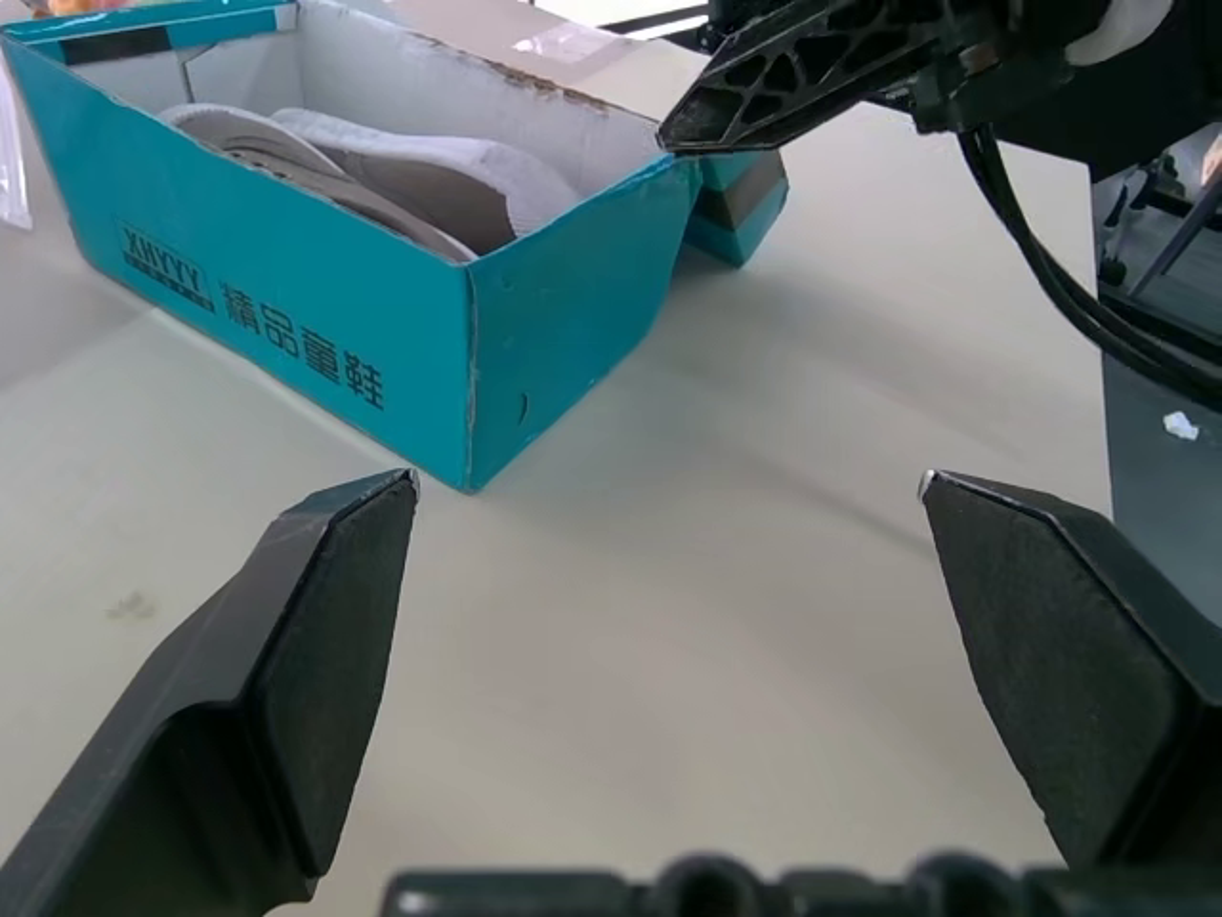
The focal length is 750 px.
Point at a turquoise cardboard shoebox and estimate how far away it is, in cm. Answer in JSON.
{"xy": [443, 358], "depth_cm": 22.5}
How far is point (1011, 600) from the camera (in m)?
0.082
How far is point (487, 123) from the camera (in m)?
0.338
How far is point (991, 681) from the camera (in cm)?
8.5
